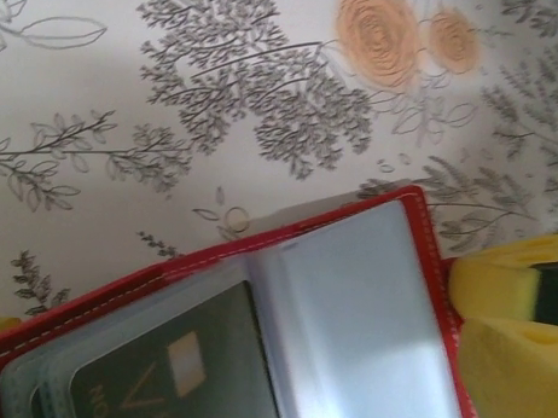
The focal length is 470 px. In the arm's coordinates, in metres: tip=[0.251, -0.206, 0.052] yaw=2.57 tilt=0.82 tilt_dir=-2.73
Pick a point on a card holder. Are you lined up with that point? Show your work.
Card holder: pixel (429, 272)
Spot straight below the gripper: (218, 325)
Offset right in the picture ~ 0.087 m
Offset up in the picture ~ 0.009 m
Picture right, in the arm's axes = (cos(yaw), sin(yaw)) = (cos(2.57), sin(2.57)) = (-0.841, 0.541)
Picture up, in the arm's axes = (-sin(yaw), cos(yaw)) = (-0.541, -0.841)
Move = offset right * picture right + offset up * picture up = 0.087 * (-0.841, 0.541) + 0.009 * (-0.541, -0.841) = (-0.078, 0.039) m
New position = tip + move = (0.251, -0.206) + (-0.078, 0.039) = (0.173, -0.167) m
Length of the move = sqrt((-0.078)**2 + 0.039**2) = 0.087 m
Lined up (within 0.02 m)? 0.087 >= 0.02, so no
